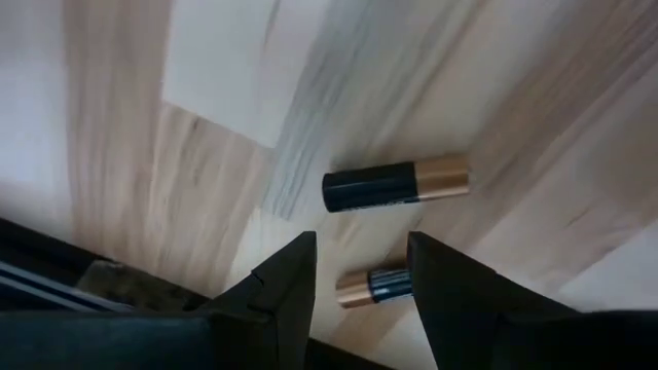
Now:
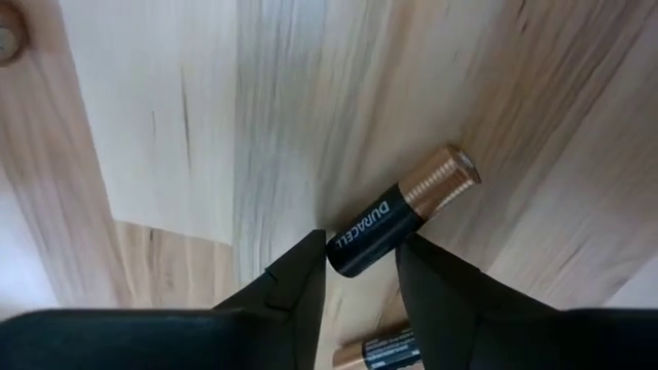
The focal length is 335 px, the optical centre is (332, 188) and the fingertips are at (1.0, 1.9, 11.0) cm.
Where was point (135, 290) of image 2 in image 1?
[156, 181]
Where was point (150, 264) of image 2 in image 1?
[183, 155]
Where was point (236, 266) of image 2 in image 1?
[271, 173]
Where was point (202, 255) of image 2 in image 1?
[240, 154]
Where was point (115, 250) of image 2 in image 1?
[151, 136]
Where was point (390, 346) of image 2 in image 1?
[396, 276]
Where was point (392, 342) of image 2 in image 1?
[398, 272]
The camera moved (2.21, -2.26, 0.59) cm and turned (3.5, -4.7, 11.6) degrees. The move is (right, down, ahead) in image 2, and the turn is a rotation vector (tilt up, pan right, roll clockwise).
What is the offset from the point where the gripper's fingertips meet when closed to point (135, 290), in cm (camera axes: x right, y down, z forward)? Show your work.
Match in image 1: (156, 181)
Lens distortion: small
With the camera's turn undone = (156, 181) rotated by (-3.5, 4.7, -11.6) degrees = (193, 233)
Parallax in x = 193 - 135 = 58 px
Pixels from centre = 193 - 332 = -139 px
Depth = (focal length · move right - pixels from centre · move ahead) / parallax = (335 · 2.21 - (-139) · 0.59) / 58 = (740.35 - (-82.01)) / 58 = 822.36 / 58 = 14.2 cm
Right of the camera ≈ -8.5 cm
Down from the camera ≈ 4.4 cm
From the fingertips = (right, down, depth) - fingertips = (-8.5, 4.4, 14.2) - (1.0, 1.9, 11.0) = (-9.5, 2.5, 3.2) cm
Between the fingers? no
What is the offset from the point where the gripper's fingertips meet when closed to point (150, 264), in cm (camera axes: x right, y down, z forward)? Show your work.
Match in image 1: (183, 155)
Lens distortion: small
With the camera's turn undone = (183, 155) rotated by (-3.5, 4.7, -11.6) degrees = (213, 203)
Parallax in x = 213 - 150 = 63 px
Pixels from centre = 213 - 332 = -119 px
Depth = (focal length · move right - pixels from centre · move ahead) / parallax = (335 · 2.21 - (-119) · 0.59) / 63 = (740.35 - (-70.21)) / 63 = 810.56 / 63 = 12.9 cm
Right of the camera = (x - centre x) · depth / focal length = (150 - 332) · 12.9 / 335 = -7.0 cm
Down from the camera = (y - centre y) · depth / focal length = (264 - 188) · 12.9 / 335 = 2.9 cm
From the fingertips = (right, down, depth) - fingertips = (-7.0, 2.9, 12.9) - (1.0, 1.9, 11.0) = (-8.0, 1.0, 1.9) cm
Between the fingers? no
